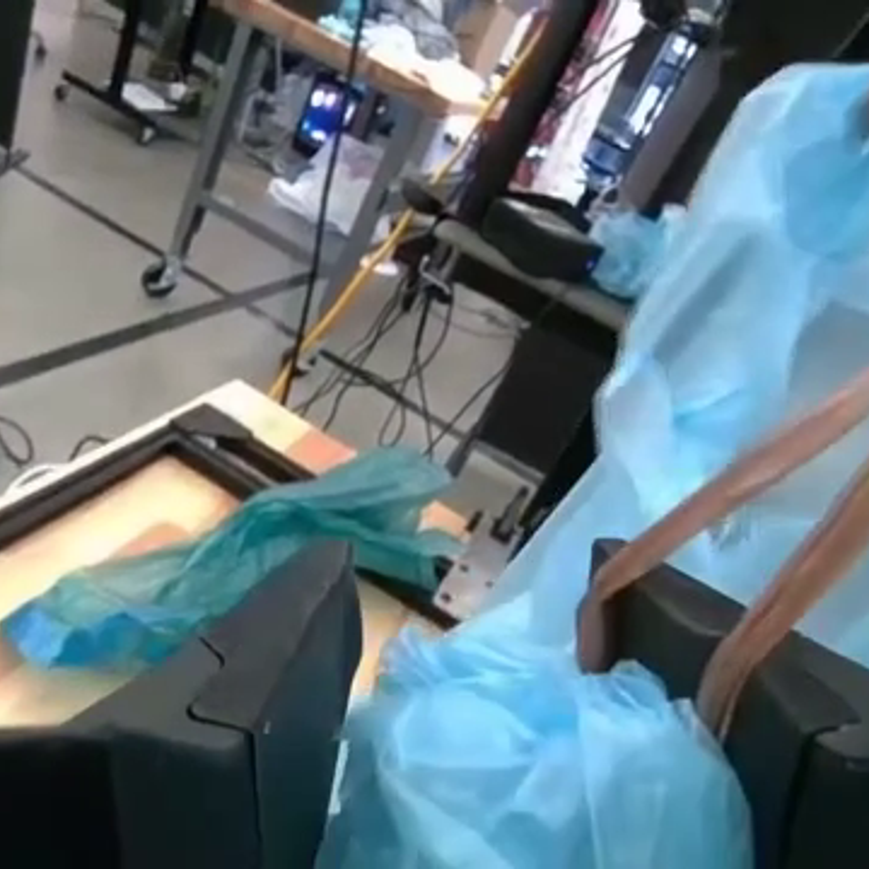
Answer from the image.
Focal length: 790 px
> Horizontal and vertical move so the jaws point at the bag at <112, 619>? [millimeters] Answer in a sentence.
To aim the arm at the bag at <112, 619>, jog it 188 mm to the left and 206 mm down.
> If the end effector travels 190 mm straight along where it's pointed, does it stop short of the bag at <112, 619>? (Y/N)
Y
